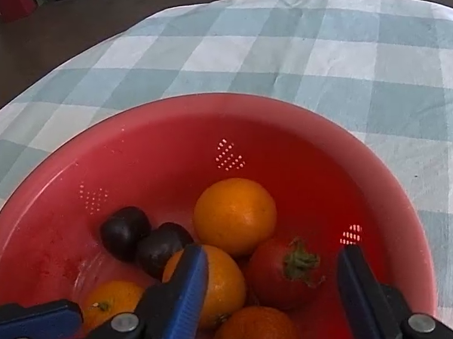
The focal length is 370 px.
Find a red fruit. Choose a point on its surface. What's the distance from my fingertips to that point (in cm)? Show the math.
Where the fingertips would meet: pixel (273, 262), depth ≈ 12.9 cm
Red fruit: pixel (284, 279), depth ≈ 14.3 cm
Ahead = object depth - fingertip depth = 14.3 - 12.9 = 1.4 cm
Right of the fingertips ≈ 0.4 cm
Down from the fingertips ≈ 1.1 cm
Total distance = √(ahead² + right² + down²) = √(1.4² + 0.4² + 1.1²) = 1.8 cm
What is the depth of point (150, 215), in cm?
19.7
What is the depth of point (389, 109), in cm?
23.7
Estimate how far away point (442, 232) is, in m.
0.174
